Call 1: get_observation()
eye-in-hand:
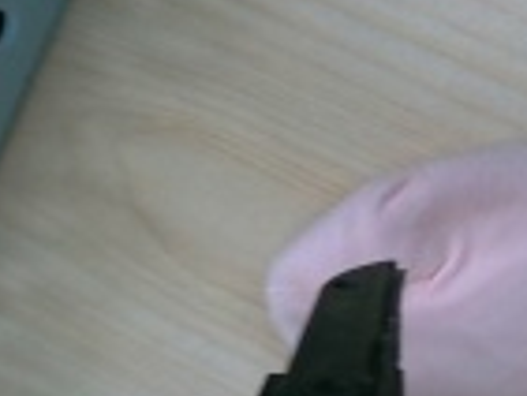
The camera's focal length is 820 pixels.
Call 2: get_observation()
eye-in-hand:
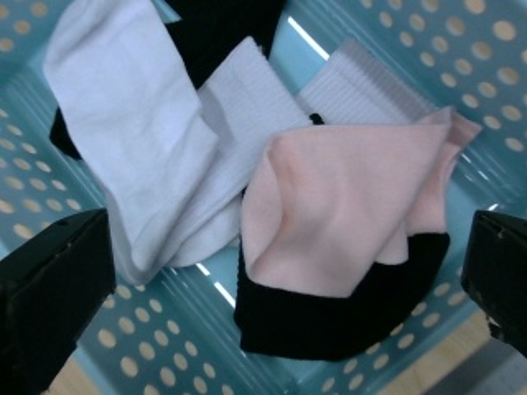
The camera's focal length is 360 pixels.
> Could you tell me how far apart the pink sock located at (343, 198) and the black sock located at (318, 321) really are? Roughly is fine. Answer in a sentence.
Between the pink sock located at (343, 198) and the black sock located at (318, 321), the distance is 7 centimeters.
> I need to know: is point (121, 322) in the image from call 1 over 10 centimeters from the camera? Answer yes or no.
Yes
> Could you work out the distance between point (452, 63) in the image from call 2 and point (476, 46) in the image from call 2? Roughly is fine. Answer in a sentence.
The distance separating point (452, 63) in the image from call 2 and point (476, 46) in the image from call 2 is roughly 2 centimeters.
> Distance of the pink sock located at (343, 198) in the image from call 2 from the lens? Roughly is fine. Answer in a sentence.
Looking through the camera, the pink sock located at (343, 198) in the image from call 2 is about 17 centimeters away.
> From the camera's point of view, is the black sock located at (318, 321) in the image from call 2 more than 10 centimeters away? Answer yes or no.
Yes
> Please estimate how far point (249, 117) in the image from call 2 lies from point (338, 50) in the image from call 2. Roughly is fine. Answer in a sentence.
Taking depth into account, point (249, 117) in the image from call 2 and point (338, 50) in the image from call 2 are 7 centimeters apart.
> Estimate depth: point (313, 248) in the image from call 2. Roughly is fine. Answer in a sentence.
The range from the camera to point (313, 248) in the image from call 2 is 17 centimeters.
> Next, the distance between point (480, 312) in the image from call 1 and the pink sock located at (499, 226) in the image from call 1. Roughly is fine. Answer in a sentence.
The estimated distance from the pink sock located at (499, 226) in the image from call 1 to point (480, 312) in the image from call 1 is 2 centimeters.
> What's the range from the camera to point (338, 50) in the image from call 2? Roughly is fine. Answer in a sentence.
Point (338, 50) in the image from call 2 sits 20 centimeters from the camera.
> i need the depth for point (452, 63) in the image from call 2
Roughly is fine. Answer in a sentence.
Measured from the camera, point (452, 63) in the image from call 2 is 17 centimeters away.
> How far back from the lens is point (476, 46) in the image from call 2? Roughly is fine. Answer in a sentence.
The photo places point (476, 46) in the image from call 2 at a depth of 15 centimeters.
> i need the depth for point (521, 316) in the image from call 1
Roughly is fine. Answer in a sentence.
The distance from the camera to point (521, 316) in the image from call 1 is 18 centimeters.
